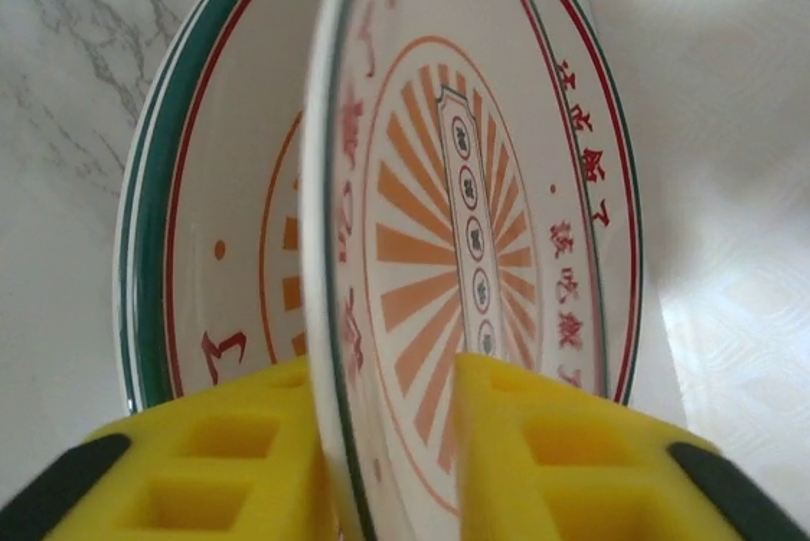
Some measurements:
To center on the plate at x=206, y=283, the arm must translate left.
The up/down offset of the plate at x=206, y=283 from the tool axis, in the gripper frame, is 1.0 centimetres up.
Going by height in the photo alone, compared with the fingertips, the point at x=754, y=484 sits lower.
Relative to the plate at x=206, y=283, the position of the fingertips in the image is lower.
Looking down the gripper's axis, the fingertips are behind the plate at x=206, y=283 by 1.3 centimetres.
